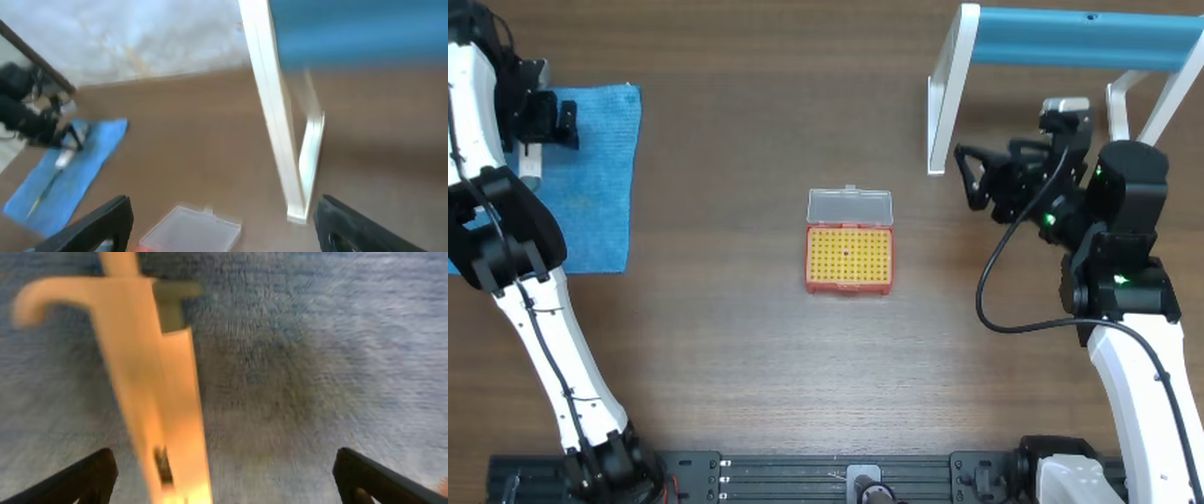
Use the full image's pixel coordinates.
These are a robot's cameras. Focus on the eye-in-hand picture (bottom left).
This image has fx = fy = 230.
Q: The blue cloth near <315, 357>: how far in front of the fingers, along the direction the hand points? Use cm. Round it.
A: 3 cm.
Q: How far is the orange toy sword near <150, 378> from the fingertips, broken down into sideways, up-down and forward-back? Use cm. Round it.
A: Left by 3 cm / up by 3 cm / forward by 1 cm.
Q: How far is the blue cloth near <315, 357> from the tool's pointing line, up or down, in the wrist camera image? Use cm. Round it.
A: Up by 4 cm.
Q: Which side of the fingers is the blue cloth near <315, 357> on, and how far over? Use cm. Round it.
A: Right by 4 cm.
